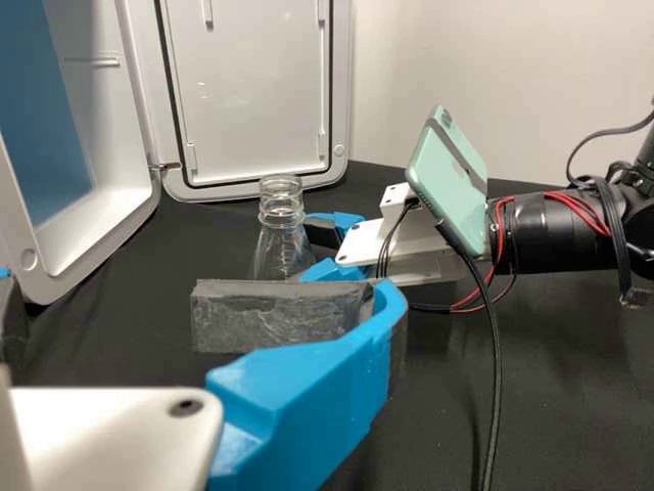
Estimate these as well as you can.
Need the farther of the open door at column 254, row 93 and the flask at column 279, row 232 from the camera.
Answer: The open door.
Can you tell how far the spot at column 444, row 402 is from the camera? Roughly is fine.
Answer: About 335 millimetres.
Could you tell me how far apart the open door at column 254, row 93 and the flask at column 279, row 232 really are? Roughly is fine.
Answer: About 311 millimetres.
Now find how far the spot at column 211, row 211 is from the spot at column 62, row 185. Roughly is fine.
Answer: About 174 millimetres.
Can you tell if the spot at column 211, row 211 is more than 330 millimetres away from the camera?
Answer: Yes.
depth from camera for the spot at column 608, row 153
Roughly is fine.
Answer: About 677 millimetres.
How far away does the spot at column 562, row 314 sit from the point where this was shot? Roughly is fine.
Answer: About 426 millimetres.
